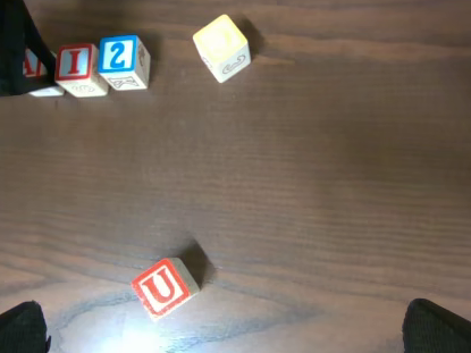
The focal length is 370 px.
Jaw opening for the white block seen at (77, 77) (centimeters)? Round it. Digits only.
3

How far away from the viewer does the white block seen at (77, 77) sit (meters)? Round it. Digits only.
0.27

